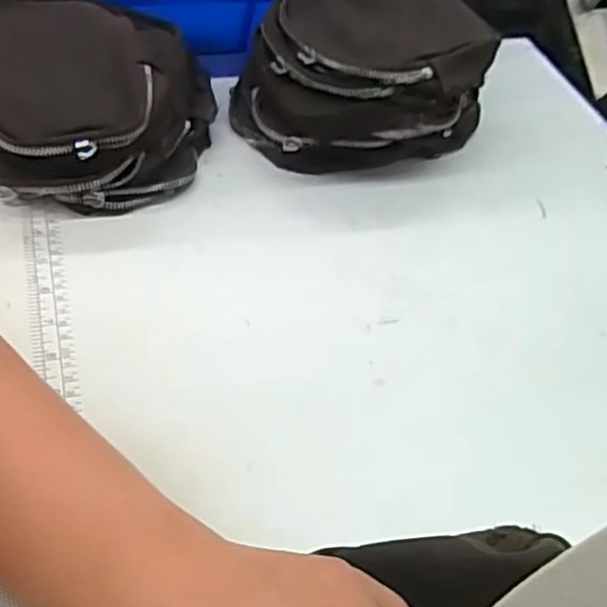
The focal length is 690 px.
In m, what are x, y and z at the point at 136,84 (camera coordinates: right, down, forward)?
(-0.105, -0.132, 0.444)

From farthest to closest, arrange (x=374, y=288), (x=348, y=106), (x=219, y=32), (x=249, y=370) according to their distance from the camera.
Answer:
(x=219, y=32) > (x=348, y=106) > (x=374, y=288) > (x=249, y=370)

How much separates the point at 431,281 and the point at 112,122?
215mm

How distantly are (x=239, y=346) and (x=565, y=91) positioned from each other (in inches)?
16.15

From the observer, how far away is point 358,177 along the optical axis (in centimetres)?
50.5

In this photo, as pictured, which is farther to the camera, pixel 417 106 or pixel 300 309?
pixel 417 106

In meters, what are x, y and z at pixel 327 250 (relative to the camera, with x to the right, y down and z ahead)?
(0.012, -0.030, 0.436)

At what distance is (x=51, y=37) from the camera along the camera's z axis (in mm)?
464

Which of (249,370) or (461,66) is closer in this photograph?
(249,370)

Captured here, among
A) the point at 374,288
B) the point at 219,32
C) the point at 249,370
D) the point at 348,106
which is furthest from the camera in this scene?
the point at 219,32

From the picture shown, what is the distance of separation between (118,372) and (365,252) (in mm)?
172

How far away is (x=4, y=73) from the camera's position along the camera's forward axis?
1.394ft

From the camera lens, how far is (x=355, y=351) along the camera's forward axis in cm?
38.9

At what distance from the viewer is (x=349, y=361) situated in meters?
0.384

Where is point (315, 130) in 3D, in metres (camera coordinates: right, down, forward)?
(0.005, -0.110, 0.485)

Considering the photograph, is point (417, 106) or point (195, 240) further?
point (417, 106)

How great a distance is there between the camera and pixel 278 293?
0.402 metres

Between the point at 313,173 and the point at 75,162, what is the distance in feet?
0.529

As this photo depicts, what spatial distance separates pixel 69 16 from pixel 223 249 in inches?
7.75

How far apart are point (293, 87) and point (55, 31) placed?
0.159 metres

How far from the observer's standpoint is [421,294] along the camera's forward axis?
1.434 ft

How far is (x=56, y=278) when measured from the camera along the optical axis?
40.1 cm

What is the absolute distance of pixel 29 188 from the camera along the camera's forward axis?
1.417ft
